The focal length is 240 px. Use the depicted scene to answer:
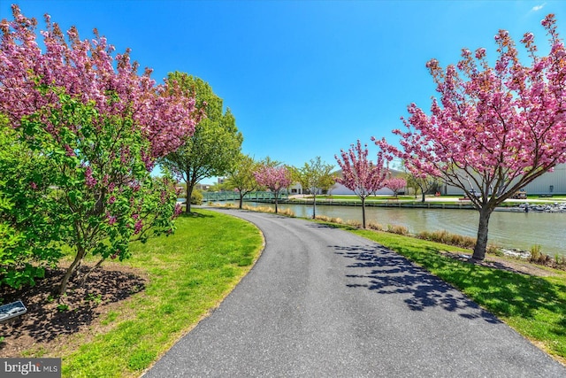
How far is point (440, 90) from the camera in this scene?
11148mm

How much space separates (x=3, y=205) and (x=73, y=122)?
243 cm

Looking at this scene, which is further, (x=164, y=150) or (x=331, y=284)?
(x=164, y=150)

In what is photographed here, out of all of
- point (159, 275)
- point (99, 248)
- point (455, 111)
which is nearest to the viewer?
point (99, 248)

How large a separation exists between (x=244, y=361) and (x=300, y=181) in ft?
98.4

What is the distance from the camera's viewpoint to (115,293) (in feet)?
21.5

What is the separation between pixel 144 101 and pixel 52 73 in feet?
8.37

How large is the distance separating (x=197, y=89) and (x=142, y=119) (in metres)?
17.2

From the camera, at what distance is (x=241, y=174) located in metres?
35.8

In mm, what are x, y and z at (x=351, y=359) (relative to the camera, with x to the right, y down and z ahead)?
(1200, 2989, 4145)

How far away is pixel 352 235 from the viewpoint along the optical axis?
16.2m

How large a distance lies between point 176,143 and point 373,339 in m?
10.7

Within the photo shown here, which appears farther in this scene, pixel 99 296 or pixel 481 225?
pixel 481 225

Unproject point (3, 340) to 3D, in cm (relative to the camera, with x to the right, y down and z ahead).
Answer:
(-510, 276, 432)

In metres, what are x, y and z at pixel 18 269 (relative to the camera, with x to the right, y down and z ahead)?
(-6.43, 1.95, 5.74)

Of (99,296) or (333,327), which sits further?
(99,296)

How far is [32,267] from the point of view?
4.57m

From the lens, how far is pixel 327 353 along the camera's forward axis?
14.1 ft

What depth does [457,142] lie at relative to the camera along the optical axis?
10.8 m

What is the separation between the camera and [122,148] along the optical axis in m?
6.33

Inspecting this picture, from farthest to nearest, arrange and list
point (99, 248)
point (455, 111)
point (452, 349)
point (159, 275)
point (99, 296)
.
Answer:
point (455, 111) > point (159, 275) > point (99, 296) > point (99, 248) > point (452, 349)

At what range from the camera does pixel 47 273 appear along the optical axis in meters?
7.02

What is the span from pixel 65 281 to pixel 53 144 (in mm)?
3479
